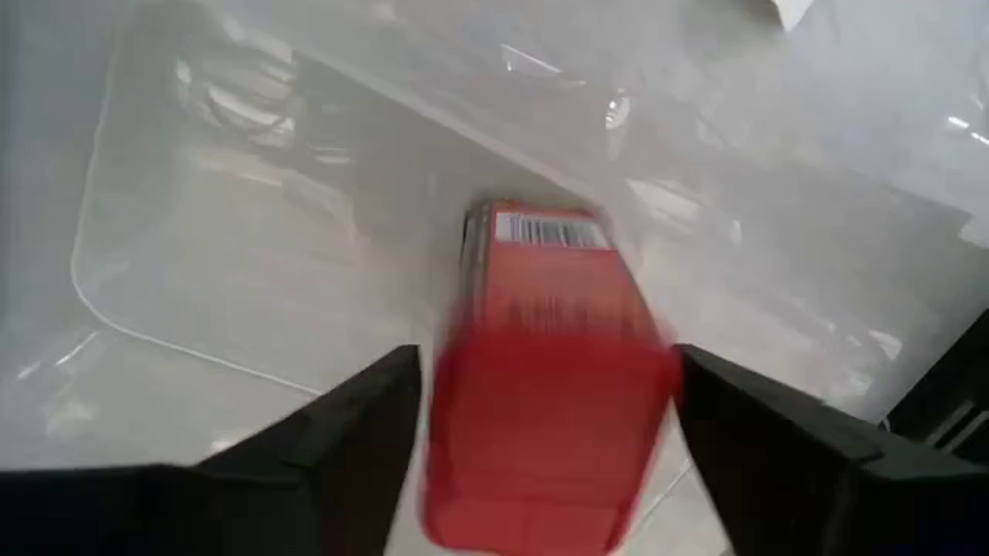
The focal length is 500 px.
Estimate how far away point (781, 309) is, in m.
0.201
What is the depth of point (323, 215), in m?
0.166
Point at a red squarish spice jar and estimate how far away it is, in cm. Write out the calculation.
Pixel: (544, 371)
Endpoints: (435, 369), (671, 400)
Size in pixels = √((671 − 435)² + (400 − 369)²) = 238 px
Real size ≈ 4.7 cm
Depth = focal length × real size / size in pixels = 500 × 4.7 / 238 = 9.9 cm
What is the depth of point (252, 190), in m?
0.160
